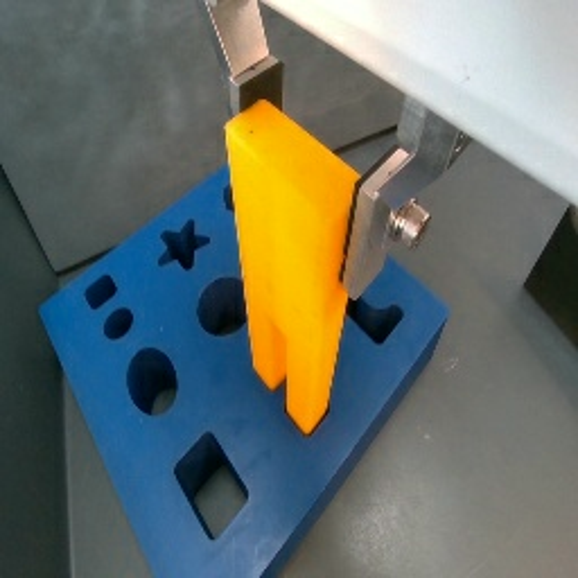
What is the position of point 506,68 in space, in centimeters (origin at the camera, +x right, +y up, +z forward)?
(4.0, 3.0, 6.2)

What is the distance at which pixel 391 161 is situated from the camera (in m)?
0.104

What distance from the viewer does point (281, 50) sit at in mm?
395

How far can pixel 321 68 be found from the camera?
0.409 metres

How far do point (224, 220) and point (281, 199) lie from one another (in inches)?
7.90

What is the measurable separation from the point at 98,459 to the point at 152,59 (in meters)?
0.293

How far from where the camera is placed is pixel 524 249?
34.6 cm

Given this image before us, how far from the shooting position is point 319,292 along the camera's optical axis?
13.3 cm

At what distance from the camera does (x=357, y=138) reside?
42.9 cm

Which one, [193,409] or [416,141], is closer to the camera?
[416,141]

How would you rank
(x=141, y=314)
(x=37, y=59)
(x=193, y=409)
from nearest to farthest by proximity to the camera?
(x=193, y=409), (x=141, y=314), (x=37, y=59)

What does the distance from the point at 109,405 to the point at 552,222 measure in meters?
0.430

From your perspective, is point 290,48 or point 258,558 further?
point 290,48

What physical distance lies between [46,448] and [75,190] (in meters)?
0.193

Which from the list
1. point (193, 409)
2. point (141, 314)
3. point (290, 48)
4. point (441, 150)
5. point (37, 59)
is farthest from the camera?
point (290, 48)

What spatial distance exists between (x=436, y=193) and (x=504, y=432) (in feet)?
0.673

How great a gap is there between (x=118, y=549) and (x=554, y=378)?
347 mm

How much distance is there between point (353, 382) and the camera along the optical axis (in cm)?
23.8

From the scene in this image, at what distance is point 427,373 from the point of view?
0.292 metres

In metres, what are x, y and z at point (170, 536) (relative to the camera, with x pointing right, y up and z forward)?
(-0.064, -0.105, 0.200)

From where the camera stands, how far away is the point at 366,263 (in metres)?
0.119

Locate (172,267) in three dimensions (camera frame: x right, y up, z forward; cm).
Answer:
(-9.1, 1.5, 29.5)

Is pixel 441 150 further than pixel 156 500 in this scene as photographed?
No
